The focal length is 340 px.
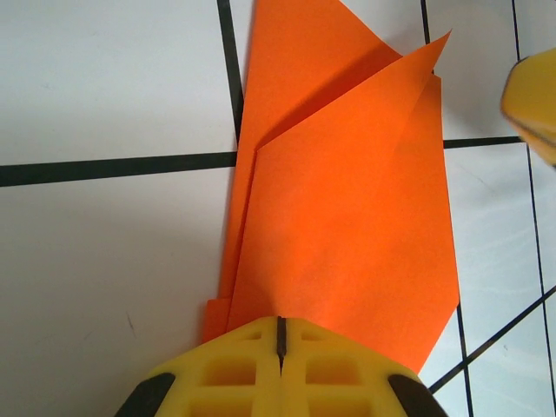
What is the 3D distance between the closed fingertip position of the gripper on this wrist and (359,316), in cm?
3.5

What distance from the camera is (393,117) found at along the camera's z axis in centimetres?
12.9

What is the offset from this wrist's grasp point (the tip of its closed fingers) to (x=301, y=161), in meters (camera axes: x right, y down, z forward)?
(0.006, -0.049, 0.007)

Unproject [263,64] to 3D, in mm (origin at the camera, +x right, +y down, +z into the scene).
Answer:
(-4, -42, 98)

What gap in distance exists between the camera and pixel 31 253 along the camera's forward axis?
2.60 inches

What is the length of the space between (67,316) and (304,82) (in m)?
0.088

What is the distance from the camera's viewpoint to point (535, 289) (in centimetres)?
20.7

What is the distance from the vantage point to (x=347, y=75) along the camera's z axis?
0.117 m

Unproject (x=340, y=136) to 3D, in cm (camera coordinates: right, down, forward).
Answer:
(2.1, -2.4, 11.1)

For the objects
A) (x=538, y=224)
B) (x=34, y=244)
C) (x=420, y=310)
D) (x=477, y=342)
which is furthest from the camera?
(x=538, y=224)

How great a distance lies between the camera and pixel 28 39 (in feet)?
0.219

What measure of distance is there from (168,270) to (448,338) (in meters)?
0.129

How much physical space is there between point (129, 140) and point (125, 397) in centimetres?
5.7

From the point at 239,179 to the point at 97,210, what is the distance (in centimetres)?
3.5

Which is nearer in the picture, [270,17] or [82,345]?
[82,345]

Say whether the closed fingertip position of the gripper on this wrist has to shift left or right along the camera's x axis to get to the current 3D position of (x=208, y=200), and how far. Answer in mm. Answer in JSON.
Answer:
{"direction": "left", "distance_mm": 19}

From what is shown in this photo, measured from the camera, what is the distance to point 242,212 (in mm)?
92

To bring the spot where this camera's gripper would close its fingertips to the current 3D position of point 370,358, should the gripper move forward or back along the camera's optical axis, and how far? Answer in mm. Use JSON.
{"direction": "back", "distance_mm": 24}

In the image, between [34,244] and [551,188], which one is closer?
[34,244]

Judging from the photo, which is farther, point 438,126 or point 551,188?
point 551,188

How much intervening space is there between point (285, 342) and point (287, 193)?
40mm

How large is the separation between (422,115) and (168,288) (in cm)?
12.1

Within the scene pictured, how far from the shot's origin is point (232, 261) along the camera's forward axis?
9.0 cm

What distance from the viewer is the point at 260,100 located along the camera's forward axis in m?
0.097

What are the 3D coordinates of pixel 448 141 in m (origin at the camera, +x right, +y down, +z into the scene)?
(0.079, -0.032, 0.156)

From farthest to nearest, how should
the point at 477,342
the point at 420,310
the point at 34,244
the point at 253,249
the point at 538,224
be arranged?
1. the point at 538,224
2. the point at 477,342
3. the point at 420,310
4. the point at 253,249
5. the point at 34,244

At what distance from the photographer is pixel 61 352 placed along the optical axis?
2.69 inches
